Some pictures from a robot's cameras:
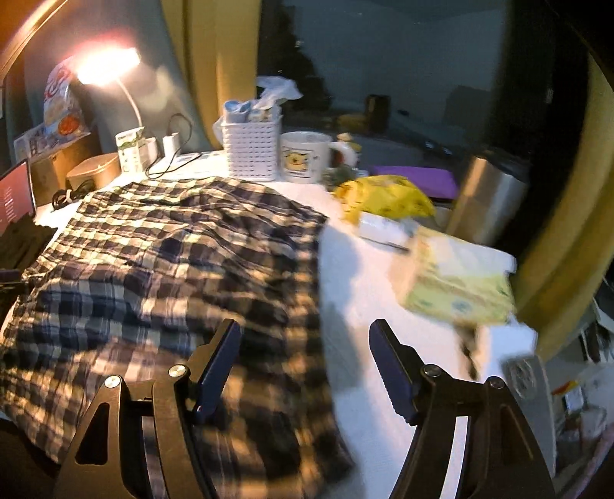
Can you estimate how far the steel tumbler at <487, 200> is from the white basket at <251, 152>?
Approx. 0.370 m.
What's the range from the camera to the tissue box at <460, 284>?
Approx. 0.183 m.
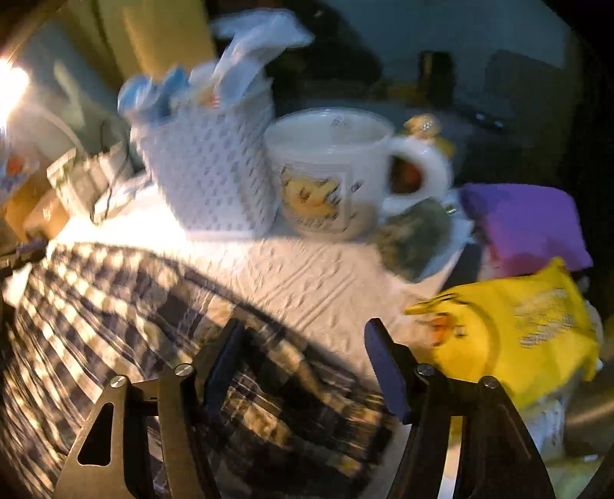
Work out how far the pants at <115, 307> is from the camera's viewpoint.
Approx. 0.143 m.
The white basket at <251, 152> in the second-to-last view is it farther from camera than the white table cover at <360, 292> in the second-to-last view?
Yes.
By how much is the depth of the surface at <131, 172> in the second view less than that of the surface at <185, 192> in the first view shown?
0.085 m.
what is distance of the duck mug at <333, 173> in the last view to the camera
Approx. 0.139 m.
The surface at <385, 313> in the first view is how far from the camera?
Approx. 0.222 m.
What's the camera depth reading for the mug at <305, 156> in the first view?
Approx. 0.381 m.
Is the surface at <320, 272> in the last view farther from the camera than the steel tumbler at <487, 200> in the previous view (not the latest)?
No.
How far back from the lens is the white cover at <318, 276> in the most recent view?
Approx. 0.168 m.
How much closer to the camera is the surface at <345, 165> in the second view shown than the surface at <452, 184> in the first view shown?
0.279 m.
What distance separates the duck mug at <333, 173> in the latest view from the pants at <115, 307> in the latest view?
Approx. 0.194 m.
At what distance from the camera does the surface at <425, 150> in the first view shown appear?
Approx. 0.512 m.
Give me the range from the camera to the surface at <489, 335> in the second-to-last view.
Approx. 0.157 m.
